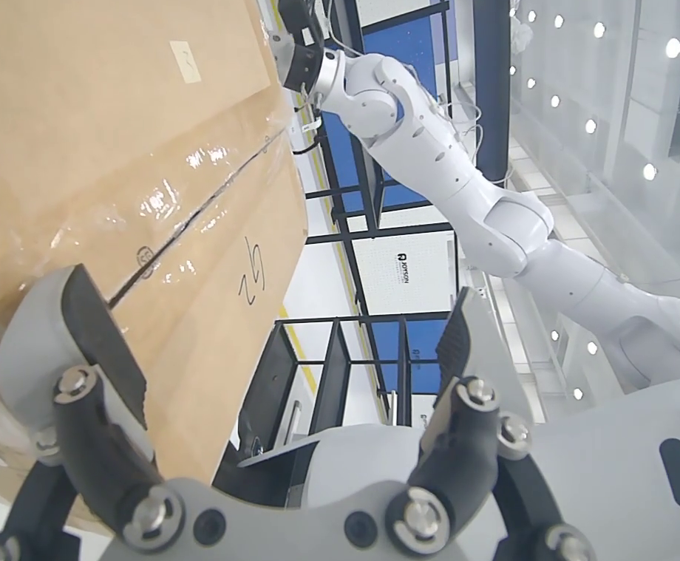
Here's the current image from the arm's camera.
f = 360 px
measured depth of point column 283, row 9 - 0.375 m
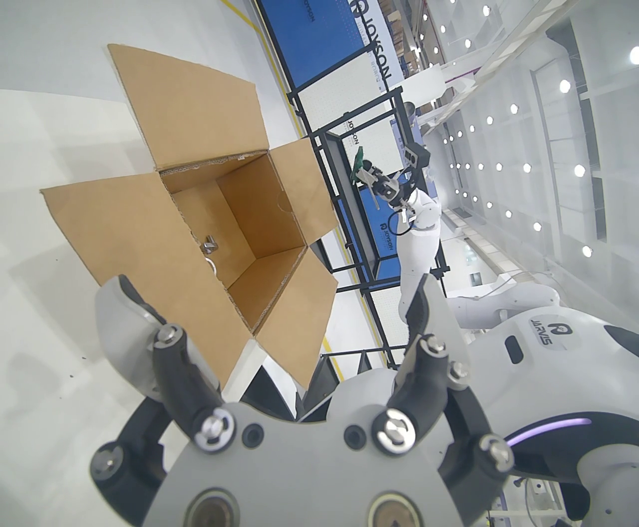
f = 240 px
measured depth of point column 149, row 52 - 0.230 m
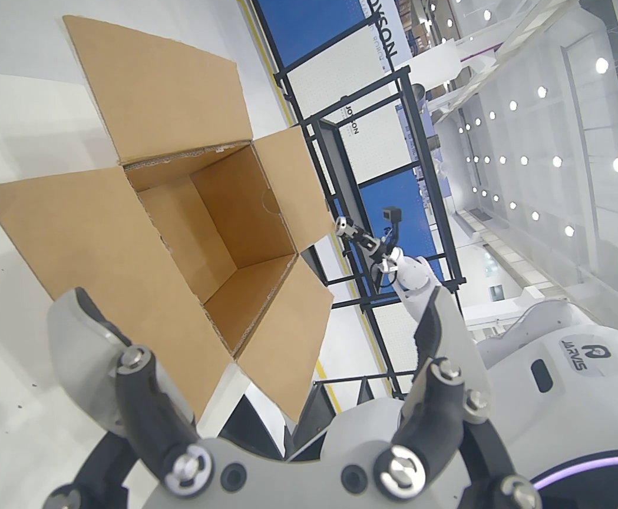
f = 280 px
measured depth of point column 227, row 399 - 0.495 m
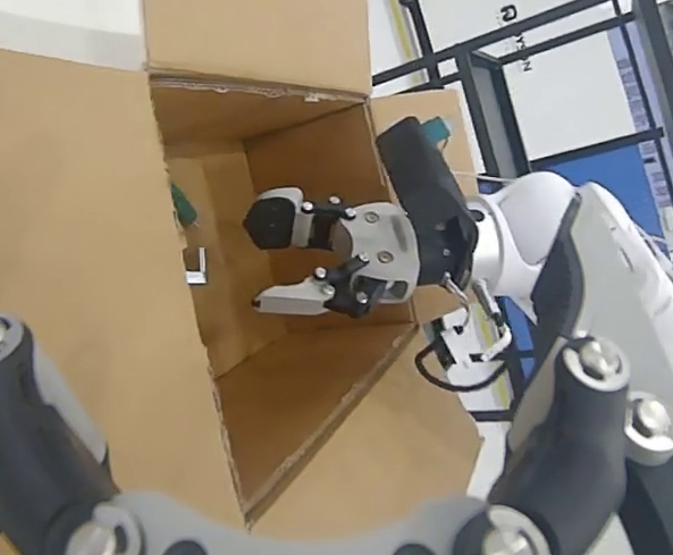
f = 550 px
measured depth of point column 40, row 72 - 0.197 m
